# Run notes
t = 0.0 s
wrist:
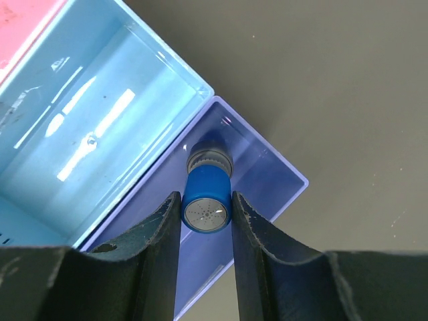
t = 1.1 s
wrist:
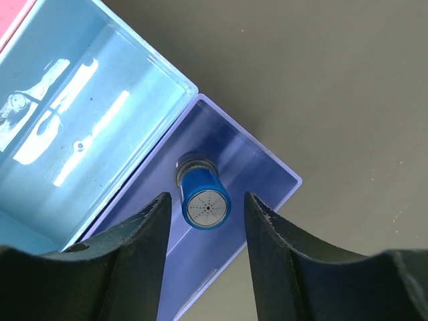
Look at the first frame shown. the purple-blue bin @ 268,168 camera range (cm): 19.2
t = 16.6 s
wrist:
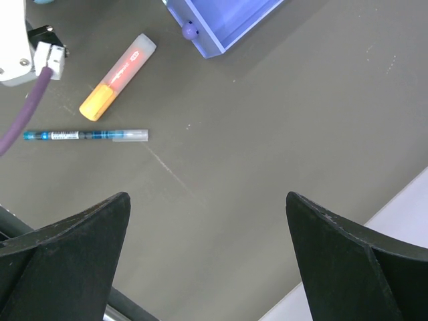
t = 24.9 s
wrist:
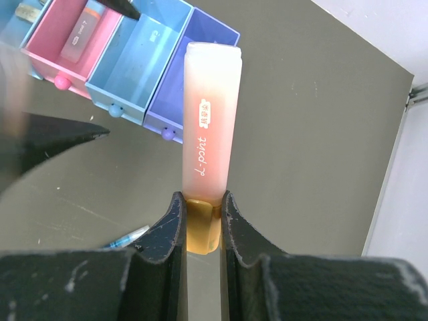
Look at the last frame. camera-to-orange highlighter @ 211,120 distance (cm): 11.2
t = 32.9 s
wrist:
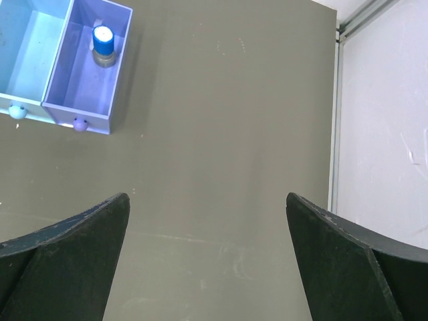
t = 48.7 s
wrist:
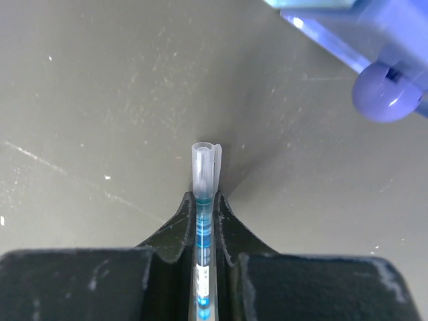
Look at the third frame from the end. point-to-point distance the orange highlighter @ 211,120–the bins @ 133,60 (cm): 33.5
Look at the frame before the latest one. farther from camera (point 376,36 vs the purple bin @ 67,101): point 376,36
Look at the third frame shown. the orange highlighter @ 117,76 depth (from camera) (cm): 30.3
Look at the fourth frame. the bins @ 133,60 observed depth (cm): 39.3
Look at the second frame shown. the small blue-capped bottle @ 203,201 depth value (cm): 14.2
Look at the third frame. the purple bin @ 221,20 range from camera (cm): 32.4
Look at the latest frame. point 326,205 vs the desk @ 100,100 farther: point 326,205
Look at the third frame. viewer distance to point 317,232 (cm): 10.6
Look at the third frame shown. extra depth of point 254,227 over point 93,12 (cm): 12.3
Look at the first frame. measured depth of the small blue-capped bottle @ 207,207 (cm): 13.6
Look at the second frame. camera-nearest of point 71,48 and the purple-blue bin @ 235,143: point 71,48
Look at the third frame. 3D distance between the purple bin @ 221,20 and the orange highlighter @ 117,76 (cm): 14.4
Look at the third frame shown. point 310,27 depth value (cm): 35.7
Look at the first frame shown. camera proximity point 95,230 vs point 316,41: point 95,230
